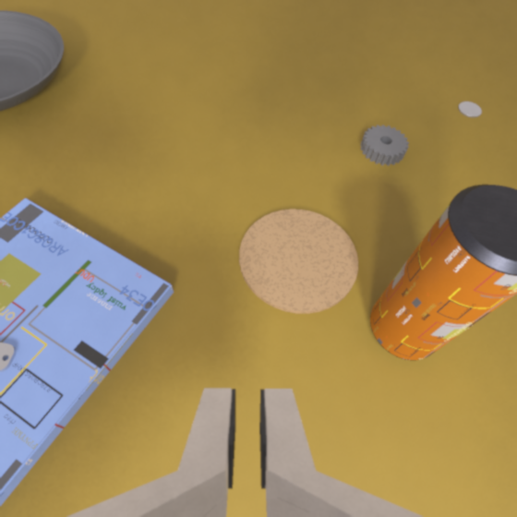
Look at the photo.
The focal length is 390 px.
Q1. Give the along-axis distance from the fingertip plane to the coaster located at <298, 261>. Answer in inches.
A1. 8.8 inches

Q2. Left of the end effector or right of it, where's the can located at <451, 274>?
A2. right

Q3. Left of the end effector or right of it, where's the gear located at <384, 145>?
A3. right

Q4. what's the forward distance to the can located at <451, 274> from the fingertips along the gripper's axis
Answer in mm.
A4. 101 millimeters

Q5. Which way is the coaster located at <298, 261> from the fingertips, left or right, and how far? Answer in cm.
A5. right by 3.9 centimeters

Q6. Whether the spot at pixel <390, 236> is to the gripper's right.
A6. yes

